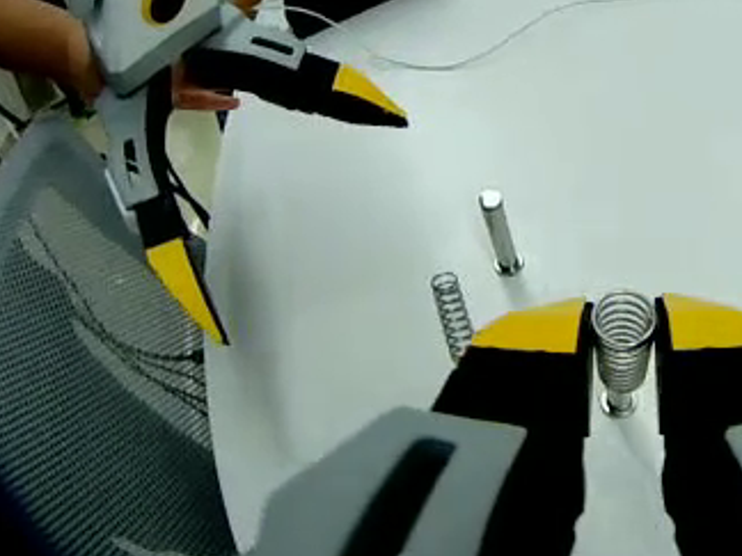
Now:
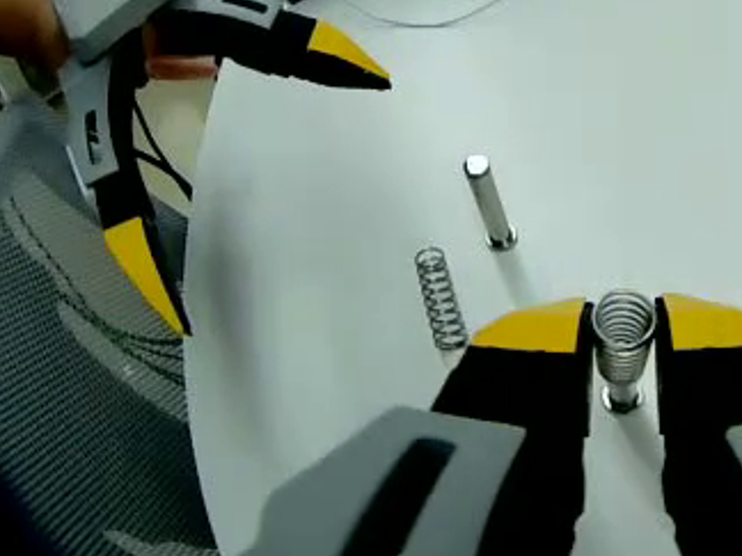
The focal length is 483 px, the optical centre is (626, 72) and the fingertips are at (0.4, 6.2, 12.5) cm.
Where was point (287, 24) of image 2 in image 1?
[312, 65]
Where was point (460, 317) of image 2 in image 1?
[473, 334]
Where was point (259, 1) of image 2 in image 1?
[285, 43]
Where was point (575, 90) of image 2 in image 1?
[575, 131]
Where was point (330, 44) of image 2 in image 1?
[353, 85]
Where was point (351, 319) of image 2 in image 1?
[370, 336]
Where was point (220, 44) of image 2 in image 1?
[247, 81]
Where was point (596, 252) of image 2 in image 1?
[595, 276]
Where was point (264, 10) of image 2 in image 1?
[290, 52]
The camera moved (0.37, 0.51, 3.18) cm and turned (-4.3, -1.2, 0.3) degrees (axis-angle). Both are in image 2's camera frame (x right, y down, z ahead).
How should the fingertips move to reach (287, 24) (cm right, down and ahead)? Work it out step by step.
In image 1: (312, 65)
Lens distortion: too large to triangulate
Depth ≈ 19.5 cm
Right of the camera ≈ -16.8 cm
Down from the camera ≈ -2.4 cm
Offset = (right, down, depth) − fingertips = (-16.8, -2.4, 19.5) − (0.4, 6.2, 12.5) = (-17.2, -8.6, 7.0) cm
Would the fingertips close on that exact spot? no
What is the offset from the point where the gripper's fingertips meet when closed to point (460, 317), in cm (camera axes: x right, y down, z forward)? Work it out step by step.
In image 1: (473, 334)
Lens distortion: large, but it mostly cancels out here
Corrected for the turn = (473, 334) rotated by (4.3, 1.2, -0.3) degrees = (491, 288)
Parallax in x = 491 − 460 = 31 px
Pixels from centre = 491 − 626 = -135 px
Depth = (focal length × move right − pixels from centre × move ahead) ÷ parallax = (483 × 0.37 − (-135) × 3.18) ÷ 31 = (178.71 − (-429.3)) ÷ 31 = 608.01 ÷ 31 = 19.6 cm
Right of the camera ≈ -7.8 cm
Down from the camera ≈ 11.5 cm
Offset = (right, down, depth) − fingertips = (-7.8, 11.5, 19.6) − (0.4, 6.2, 12.5) = (-8.2, 5.3, 7.1) cm
Would the fingertips close on that exact spot? no
